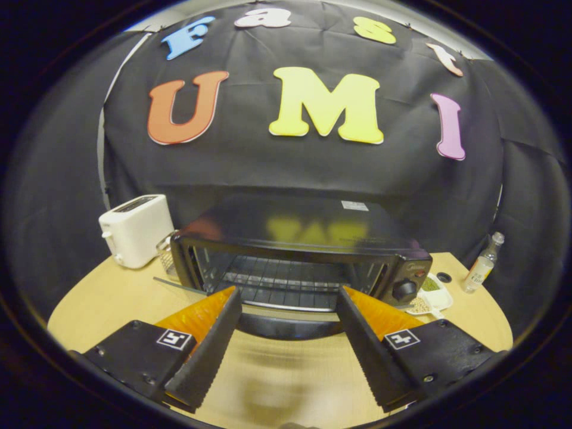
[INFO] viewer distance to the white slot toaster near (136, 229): 36.3 centimetres
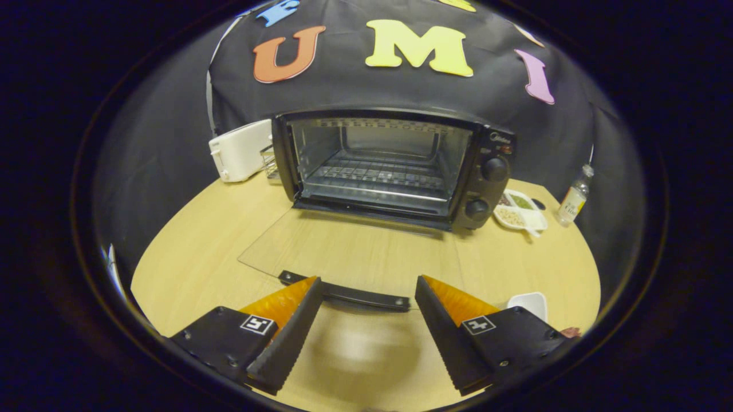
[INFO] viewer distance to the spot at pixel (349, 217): 32.4 centimetres
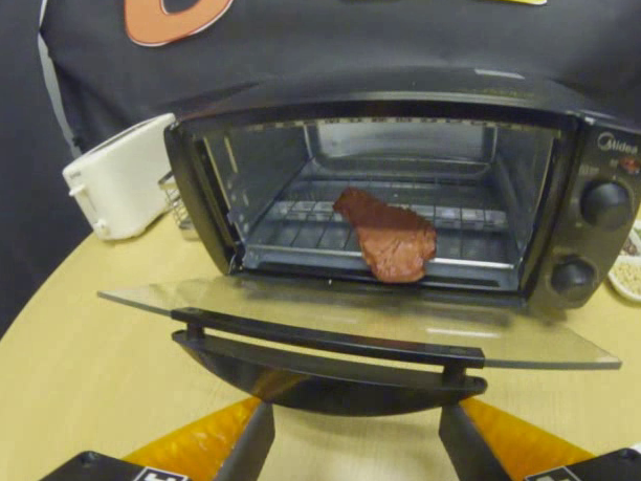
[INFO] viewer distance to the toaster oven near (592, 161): 14.8 centimetres
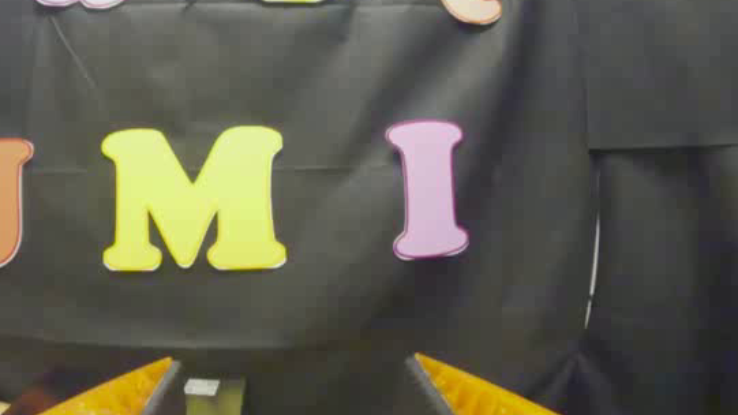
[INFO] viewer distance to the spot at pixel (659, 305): 69.3 centimetres
